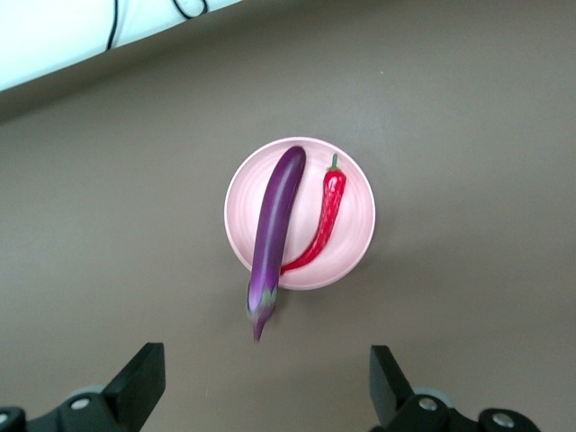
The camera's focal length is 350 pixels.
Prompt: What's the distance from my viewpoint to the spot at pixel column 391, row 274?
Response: Roughly 470 millimeters.

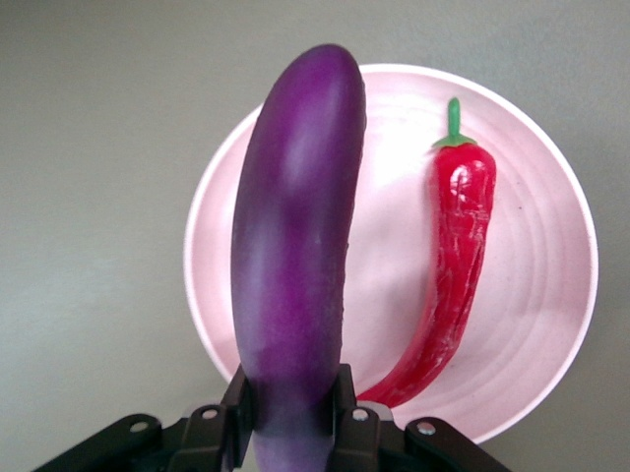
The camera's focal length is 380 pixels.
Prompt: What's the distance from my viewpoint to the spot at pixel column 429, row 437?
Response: Roughly 104 millimeters.

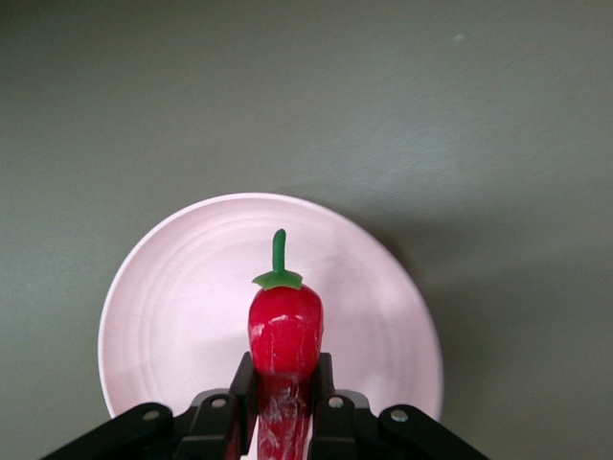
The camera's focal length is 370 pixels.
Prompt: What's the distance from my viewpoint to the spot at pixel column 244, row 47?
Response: Roughly 220 millimeters.

